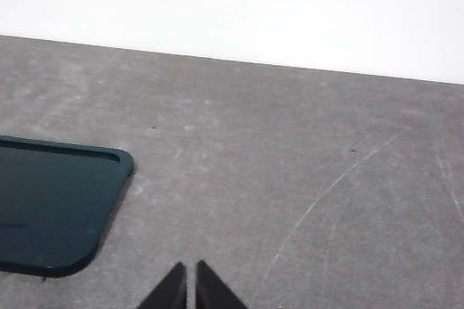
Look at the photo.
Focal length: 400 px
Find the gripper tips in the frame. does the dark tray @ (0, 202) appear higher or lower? higher
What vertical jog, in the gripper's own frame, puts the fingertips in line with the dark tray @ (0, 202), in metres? down by 0.063 m
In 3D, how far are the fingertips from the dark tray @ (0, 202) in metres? roughly 0.252 m
